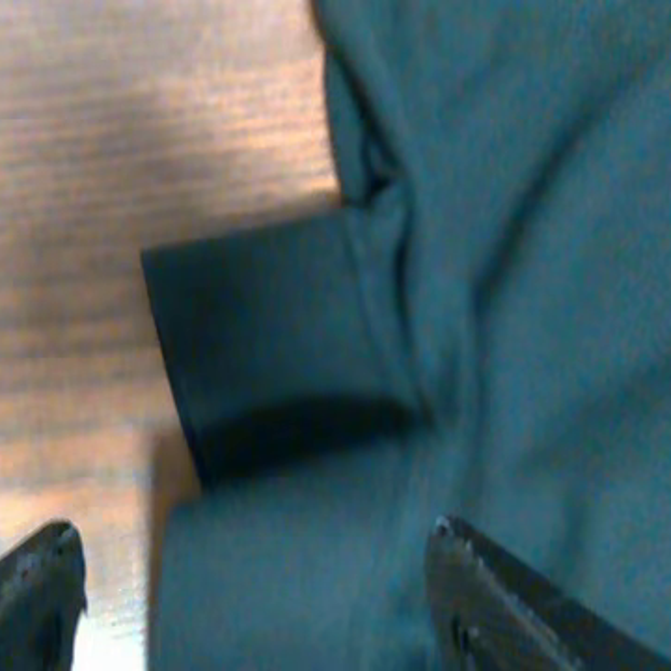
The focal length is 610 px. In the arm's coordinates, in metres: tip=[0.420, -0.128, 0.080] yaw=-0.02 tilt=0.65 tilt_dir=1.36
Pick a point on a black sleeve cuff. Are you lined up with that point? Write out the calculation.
Black sleeve cuff: pixel (271, 355)
Where the gripper would land if lowered vertically: (208, 501)
Gap right in the image ≈ 0.018 m
Gap up in the image ≈ 0.045 m
Image right, in the arm's axes = (cos(yaw), sin(yaw)) = (cos(-0.02), sin(-0.02)) = (1.000, -0.020)
Image up, in the arm's axes = (-sin(yaw), cos(yaw)) = (0.020, 1.000)
Move = gap right × image right + gap up × image up = 0.018 × (1.000, -0.020) + 0.045 × (0.020, 1.000) = (0.019, 0.045) m
New position = tip + move = (0.420, -0.128) + (0.019, 0.045) = (0.439, -0.083) m
Length of the move = √(0.019² + 0.045²) = 0.049 m
Lined up (within 0.02 m)? 0.049 ≥ 0.02, so no
